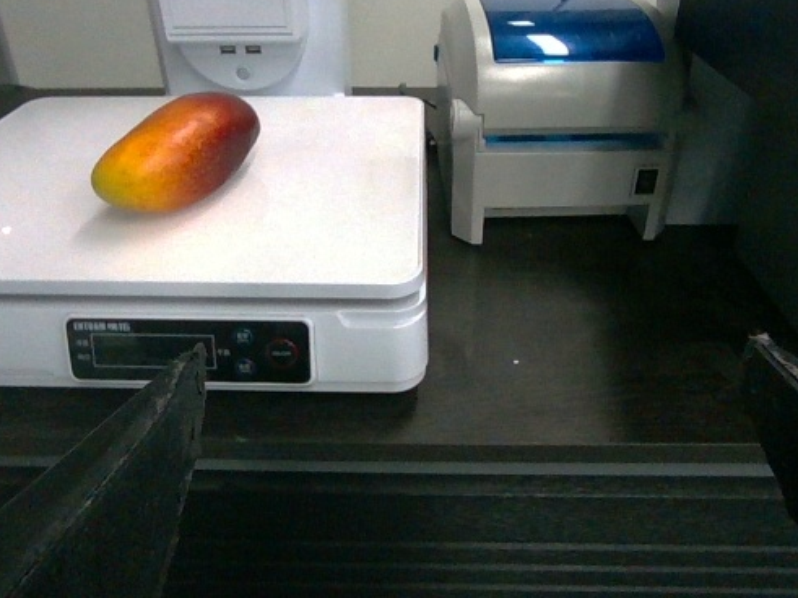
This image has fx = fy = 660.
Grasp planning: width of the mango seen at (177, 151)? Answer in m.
0.058 metres
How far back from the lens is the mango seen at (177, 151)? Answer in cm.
38.3 centimetres
